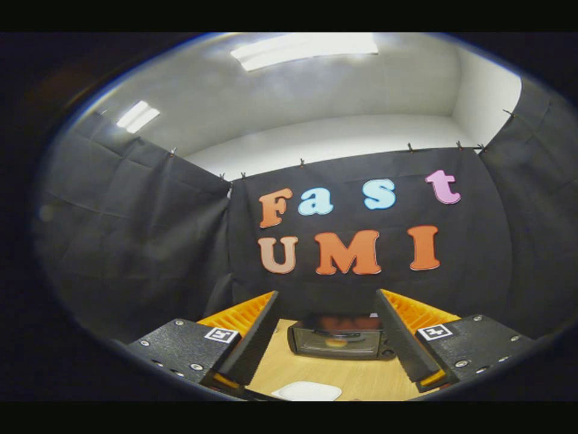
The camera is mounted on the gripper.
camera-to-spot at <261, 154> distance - 9 ft.
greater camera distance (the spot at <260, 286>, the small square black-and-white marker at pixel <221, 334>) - The spot at <260, 286>.
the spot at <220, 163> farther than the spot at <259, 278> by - 5 ft.
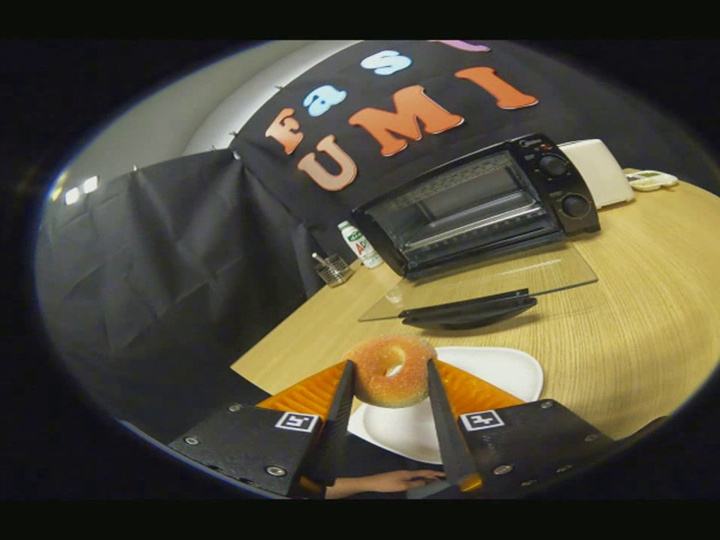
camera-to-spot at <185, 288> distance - 3 ft.
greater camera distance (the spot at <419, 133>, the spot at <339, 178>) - The spot at <339, 178>.
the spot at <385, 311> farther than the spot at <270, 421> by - 1 ft.
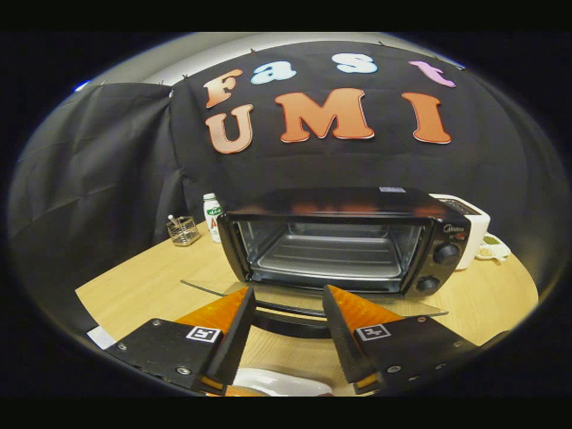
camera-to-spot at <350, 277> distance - 1 ft.
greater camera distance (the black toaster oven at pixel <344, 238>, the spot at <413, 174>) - The spot at <413, 174>.
